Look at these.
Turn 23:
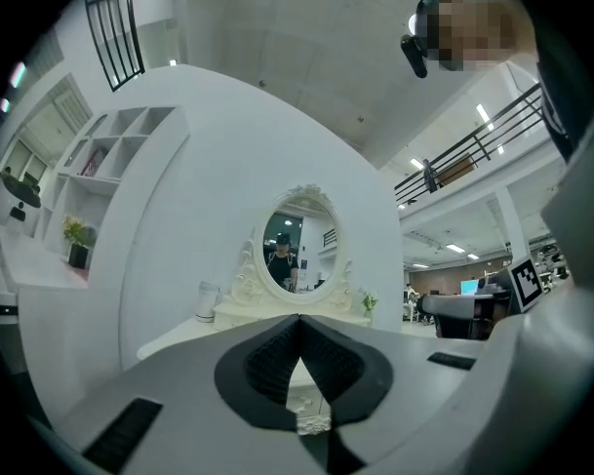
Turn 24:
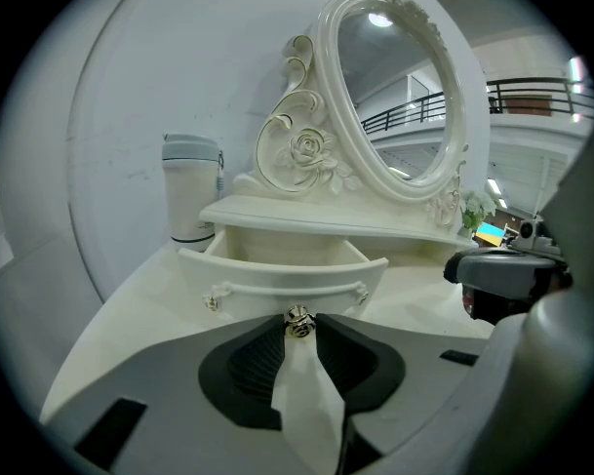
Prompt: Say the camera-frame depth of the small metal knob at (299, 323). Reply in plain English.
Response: 10.0 centimeters or so.

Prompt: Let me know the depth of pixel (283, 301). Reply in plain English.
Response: That's 10.8 centimeters.

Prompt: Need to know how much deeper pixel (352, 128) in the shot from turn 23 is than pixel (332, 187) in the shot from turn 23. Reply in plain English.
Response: About 285.4 centimeters further away.

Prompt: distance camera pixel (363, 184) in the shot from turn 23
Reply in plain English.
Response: Depth: 117.4 centimeters.

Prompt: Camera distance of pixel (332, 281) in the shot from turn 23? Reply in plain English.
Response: It's about 80.3 centimeters away.

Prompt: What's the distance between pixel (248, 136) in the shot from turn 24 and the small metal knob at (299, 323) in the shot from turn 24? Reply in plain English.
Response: roughly 32.4 centimeters

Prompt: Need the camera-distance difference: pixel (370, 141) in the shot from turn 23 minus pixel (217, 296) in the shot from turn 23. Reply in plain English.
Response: Around 372.8 centimeters deeper.

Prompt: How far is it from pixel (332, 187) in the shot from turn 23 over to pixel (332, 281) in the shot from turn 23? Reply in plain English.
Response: The distance is about 67.8 centimeters.

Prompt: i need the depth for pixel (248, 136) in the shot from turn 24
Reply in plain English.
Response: Around 25.4 centimeters.

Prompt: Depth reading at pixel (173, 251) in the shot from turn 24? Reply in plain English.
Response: Approximately 21.0 centimeters.

